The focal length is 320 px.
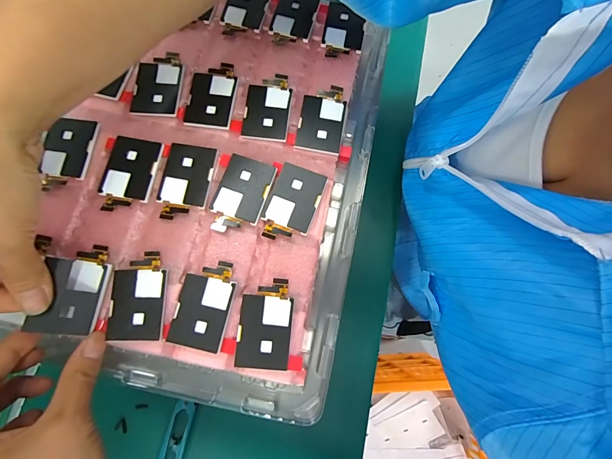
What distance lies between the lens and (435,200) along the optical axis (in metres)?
0.255

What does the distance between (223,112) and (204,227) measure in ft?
0.301

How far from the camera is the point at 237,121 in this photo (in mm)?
249

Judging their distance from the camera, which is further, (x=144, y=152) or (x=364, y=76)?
(x=364, y=76)

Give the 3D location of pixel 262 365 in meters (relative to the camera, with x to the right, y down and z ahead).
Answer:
(-0.028, 0.087, 0.202)

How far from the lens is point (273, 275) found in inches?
8.59

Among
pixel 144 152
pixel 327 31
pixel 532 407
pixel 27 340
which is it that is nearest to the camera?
pixel 532 407

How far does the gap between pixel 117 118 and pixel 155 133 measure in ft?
0.104

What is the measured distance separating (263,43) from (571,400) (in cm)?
31.0

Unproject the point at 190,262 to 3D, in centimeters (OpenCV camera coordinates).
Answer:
(-8.2, 2.3, 22.4)

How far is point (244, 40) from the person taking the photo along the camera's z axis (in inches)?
10.65

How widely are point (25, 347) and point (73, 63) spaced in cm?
16.8

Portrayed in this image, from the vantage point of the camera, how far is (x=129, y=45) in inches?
6.84

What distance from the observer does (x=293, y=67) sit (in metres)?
0.266

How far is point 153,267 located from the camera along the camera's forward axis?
8.55 inches

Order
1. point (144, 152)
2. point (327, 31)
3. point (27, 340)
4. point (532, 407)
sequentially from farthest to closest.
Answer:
1. point (327, 31)
2. point (144, 152)
3. point (27, 340)
4. point (532, 407)

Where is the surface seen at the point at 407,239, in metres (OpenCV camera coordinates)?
(0.123, 0.012, 0.383)

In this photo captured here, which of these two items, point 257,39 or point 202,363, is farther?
point 257,39

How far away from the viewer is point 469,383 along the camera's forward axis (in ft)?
0.605

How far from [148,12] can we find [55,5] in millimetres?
43

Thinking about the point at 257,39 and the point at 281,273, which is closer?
the point at 281,273

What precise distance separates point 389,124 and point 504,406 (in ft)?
0.937

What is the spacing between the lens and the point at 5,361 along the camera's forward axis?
182mm
